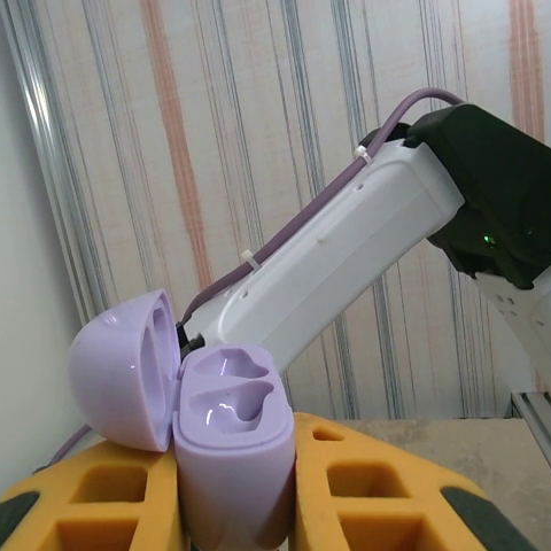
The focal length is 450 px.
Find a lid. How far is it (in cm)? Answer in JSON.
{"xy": [125, 352], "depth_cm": 7.1}
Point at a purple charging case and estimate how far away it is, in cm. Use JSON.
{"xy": [222, 406], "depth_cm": 7.9}
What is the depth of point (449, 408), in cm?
74.1
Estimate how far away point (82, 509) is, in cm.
6.2
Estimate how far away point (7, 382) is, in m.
0.780
